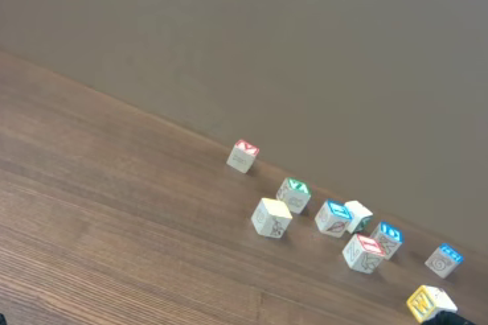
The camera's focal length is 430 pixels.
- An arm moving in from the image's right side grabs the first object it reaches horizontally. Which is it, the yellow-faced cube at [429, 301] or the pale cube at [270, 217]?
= the yellow-faced cube
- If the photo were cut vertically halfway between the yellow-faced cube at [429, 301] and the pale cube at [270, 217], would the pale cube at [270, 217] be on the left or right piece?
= left
